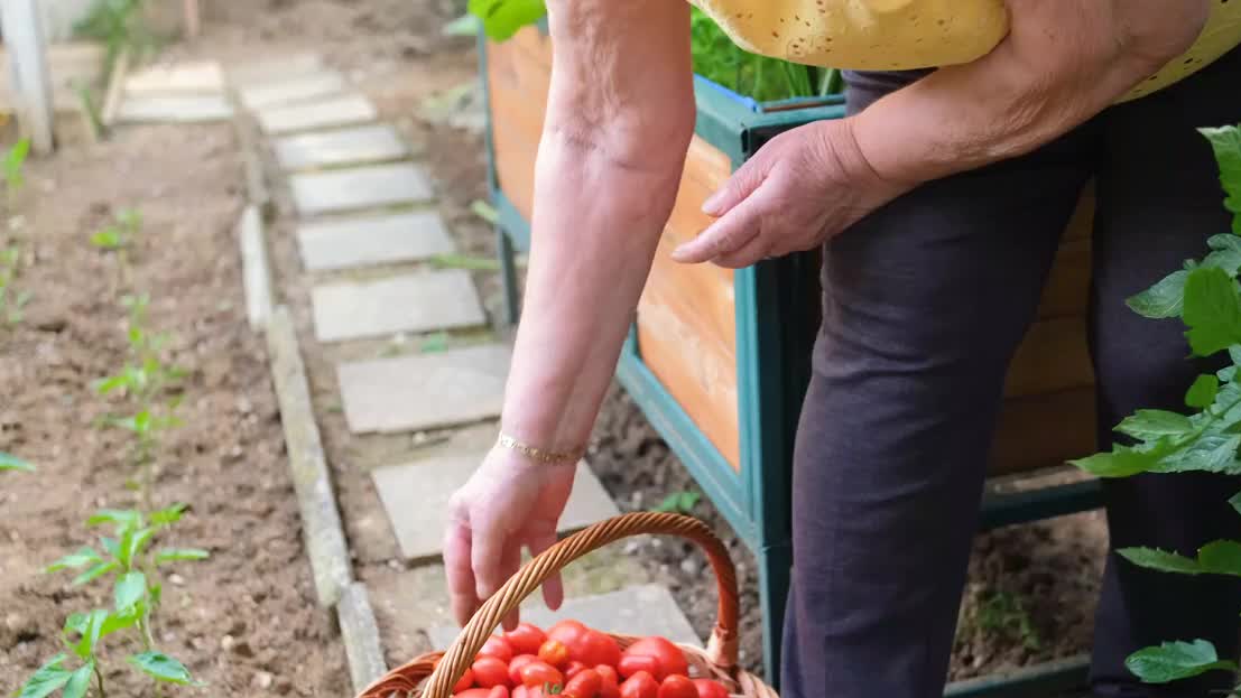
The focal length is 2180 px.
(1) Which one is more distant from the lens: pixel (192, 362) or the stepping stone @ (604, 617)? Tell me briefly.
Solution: Pixel (192, 362) lies farther out.
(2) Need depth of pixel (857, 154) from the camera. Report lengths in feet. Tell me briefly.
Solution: 5.7ft, roughly.
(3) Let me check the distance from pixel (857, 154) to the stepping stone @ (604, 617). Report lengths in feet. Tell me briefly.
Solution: Around 2.9ft, point to point.
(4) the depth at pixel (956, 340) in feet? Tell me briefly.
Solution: I'd say 5.8ft.
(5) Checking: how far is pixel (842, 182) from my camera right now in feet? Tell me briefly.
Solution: Approximately 5.7ft.
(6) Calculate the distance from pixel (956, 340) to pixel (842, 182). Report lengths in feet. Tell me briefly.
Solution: I'd say 0.5ft.
